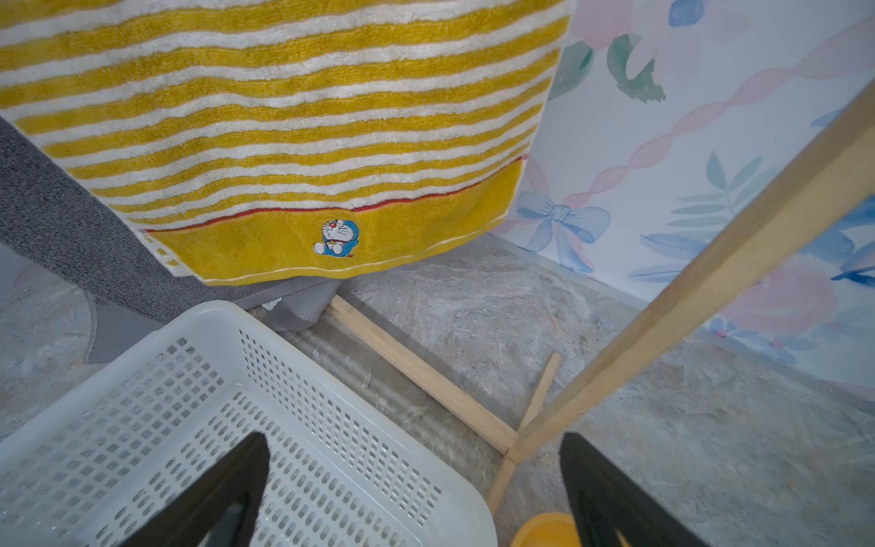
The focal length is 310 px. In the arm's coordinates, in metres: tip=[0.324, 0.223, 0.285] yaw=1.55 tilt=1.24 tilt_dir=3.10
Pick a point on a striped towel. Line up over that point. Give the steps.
Striped towel: at (290, 137)
Going straight down, the gripper lands at: (402, 546)
Offset right in the image ≈ -0.093 m
Offset up in the image ≈ 0.185 m
Image right, in the arm's axes = (cos(yaw), sin(yaw)) = (cos(1.55), sin(1.55)) = (0.021, 1.000)
Image up, in the arm's axes = (-sin(yaw), cos(yaw)) = (-1.000, 0.021)
Move = offset right * image right + offset up * image up = -0.093 * (0.021, 1.000) + 0.185 * (-1.000, 0.021) = (-0.187, -0.089) m
Target = tip + move = (0.324, 0.223) + (-0.187, -0.089) = (0.137, 0.134) m
Distance to move = sqrt((-0.187)^2 + (-0.089)^2) = 0.207 m
Lined up before the move (within 0.02 m)? 0.207 >= 0.02, so no
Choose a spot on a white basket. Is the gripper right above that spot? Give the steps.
White basket: at (214, 380)
Going straight down, the gripper lands at: (402, 546)
Offset right in the image ≈ -0.220 m
Offset up in the image ≈ 0.129 m
Image right, in the arm's axes = (cos(yaw), sin(yaw)) = (cos(1.55), sin(1.55)) = (0.021, 1.000)
Image up, in the arm's axes = (-sin(yaw), cos(yaw)) = (-1.000, 0.021)
Move = offset right * image right + offset up * image up = -0.220 * (0.021, 1.000) + 0.129 * (-1.000, 0.021) = (-0.134, -0.217) m
Target = tip + move = (0.324, 0.223) + (-0.134, -0.217) = (0.190, 0.006) m
Distance to move = sqrt((-0.134)^2 + (-0.217)^2) = 0.255 m
Lined up (within 0.02 m)? 0.255 >= 0.02, so no
